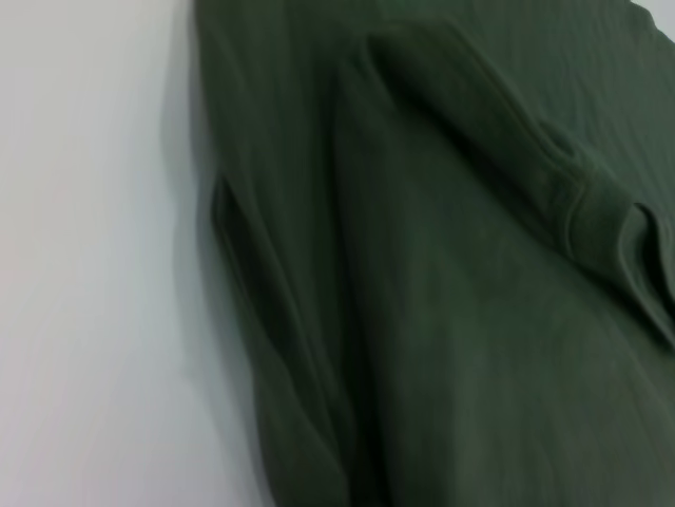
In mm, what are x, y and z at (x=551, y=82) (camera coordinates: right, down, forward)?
(125, -99, 368)

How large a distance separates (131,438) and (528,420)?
0.161 m

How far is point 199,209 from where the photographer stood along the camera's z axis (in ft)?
0.617

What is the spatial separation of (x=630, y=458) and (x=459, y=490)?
0.122 metres

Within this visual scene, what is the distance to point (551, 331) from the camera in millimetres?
283

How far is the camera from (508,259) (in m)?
0.279

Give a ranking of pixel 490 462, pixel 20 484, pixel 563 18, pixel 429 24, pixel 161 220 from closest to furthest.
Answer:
1. pixel 20 484
2. pixel 161 220
3. pixel 490 462
4. pixel 429 24
5. pixel 563 18

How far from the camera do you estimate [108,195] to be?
0.560ft

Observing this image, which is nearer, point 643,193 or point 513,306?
point 513,306

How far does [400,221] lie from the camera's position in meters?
0.235

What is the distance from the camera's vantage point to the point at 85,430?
15.0cm

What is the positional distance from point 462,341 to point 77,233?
0.142 m

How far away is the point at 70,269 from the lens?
0.158 metres

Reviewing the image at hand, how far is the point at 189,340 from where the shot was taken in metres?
0.174

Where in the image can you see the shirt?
(443,318)

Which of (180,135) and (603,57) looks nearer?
(180,135)

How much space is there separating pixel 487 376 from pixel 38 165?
171mm

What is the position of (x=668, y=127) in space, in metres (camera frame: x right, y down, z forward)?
(0.246, -0.095, 0.474)
